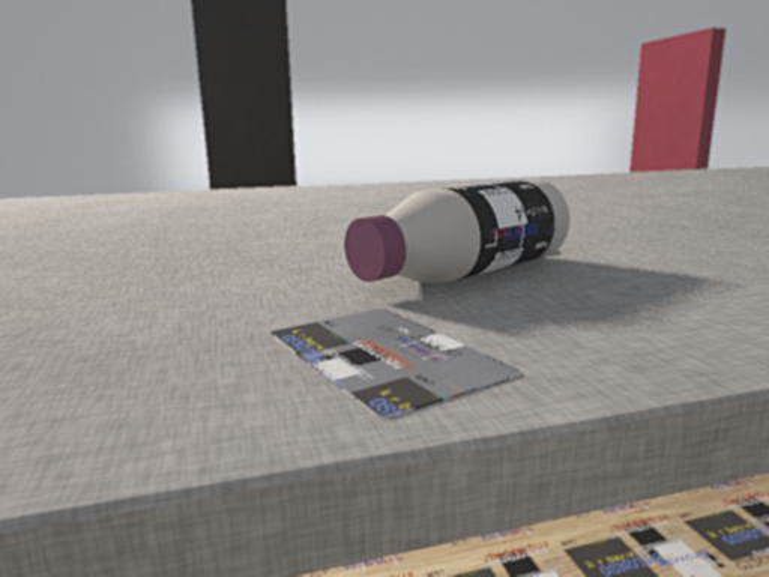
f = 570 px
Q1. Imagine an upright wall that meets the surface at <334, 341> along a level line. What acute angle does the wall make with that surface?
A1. 90 degrees

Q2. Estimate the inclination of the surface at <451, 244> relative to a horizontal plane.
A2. 88 degrees

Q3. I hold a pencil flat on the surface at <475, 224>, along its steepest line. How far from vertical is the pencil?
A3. 21 degrees

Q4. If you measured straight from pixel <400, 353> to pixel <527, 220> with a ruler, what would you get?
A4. 13.8 cm

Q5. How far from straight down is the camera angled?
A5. 75 degrees

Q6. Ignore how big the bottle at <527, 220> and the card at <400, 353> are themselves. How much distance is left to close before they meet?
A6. 1.5 cm

